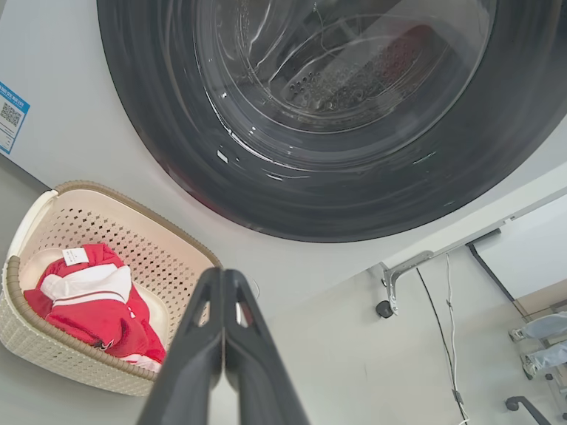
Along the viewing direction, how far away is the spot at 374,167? About 45.4 centimeters
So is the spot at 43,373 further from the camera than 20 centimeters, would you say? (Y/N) Y
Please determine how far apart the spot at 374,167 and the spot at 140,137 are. About 28.2 centimeters
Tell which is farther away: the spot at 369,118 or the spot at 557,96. The spot at 369,118
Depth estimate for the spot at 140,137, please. About 42.7 centimeters
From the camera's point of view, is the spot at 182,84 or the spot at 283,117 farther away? The spot at 283,117
